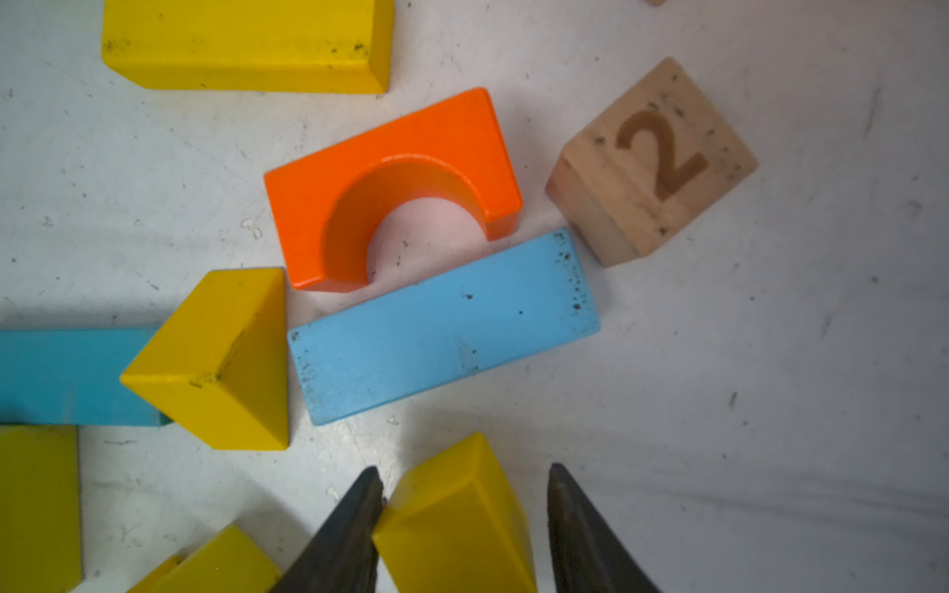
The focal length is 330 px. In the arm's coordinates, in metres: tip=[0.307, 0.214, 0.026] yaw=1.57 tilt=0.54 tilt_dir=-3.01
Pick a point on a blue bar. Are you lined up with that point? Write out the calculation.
Blue bar: pixel (445, 329)
Going straight down, the gripper lands at: (462, 484)
Gap right in the image ≈ -0.005 m
Gap up in the image ≈ 0.041 m
Image right, in the arm's axes = (cos(yaw), sin(yaw)) = (cos(1.57), sin(1.57)) = (0.001, 1.000)
Image up, in the arm's axes = (-sin(yaw), cos(yaw)) = (-1.000, 0.001)
Move = gap right · image right + gap up · image up = -0.005 · (0.001, 1.000) + 0.041 · (-1.000, 0.001) = (-0.041, -0.005) m
Goal = tip + move = (0.307, 0.214) + (-0.041, -0.005) = (0.266, 0.209) m
Distance to move = √((-0.041)² + (-0.005)²) = 0.041 m
Lined up (within 0.02 m)? 0.041 ≥ 0.02, so no
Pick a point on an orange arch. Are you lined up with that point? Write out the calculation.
Orange arch: pixel (395, 191)
Going straight down, the gripper lands at: (462, 484)
Gap right in the image ≈ -0.020 m
Gap up in the image ≈ 0.078 m
Image right, in the arm's axes = (cos(yaw), sin(yaw)) = (cos(1.57), sin(1.57)) = (0.001, 1.000)
Image up, in the arm's axes = (-sin(yaw), cos(yaw)) = (-1.000, 0.001)
Move = gap right · image right + gap up · image up = -0.020 · (0.001, 1.000) + 0.078 · (-1.000, 0.001) = (-0.078, -0.020) m
Goal = tip + move = (0.307, 0.214) + (-0.078, -0.020) = (0.229, 0.194) m
Distance to move = √((-0.078)² + (-0.020)²) = 0.081 m
Lined up (within 0.02 m)? 0.081 ≥ 0.02, so no
